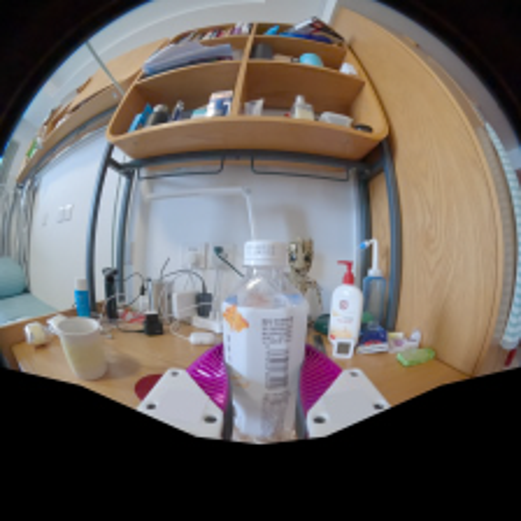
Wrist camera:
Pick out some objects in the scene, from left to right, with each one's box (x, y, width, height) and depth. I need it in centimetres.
blue packet: [128, 105, 26, 28], 41.0 cm
dark red round coaster: [135, 374, 28, 26], 22.1 cm
black power adapter: [144, 312, 19, 23], 42.7 cm
black power adapter: [195, 291, 17, 28], 53.6 cm
small wooden figurine: [288, 237, 35, 82], 49.0 cm
white lotion pump bottle: [328, 260, 35, 98], 40.0 cm
blue packet: [358, 323, 30, 21], 41.7 cm
clear blue pump bottle: [361, 240, 25, 88], 48.0 cm
green plastic packet: [395, 347, 40, 20], 27.9 cm

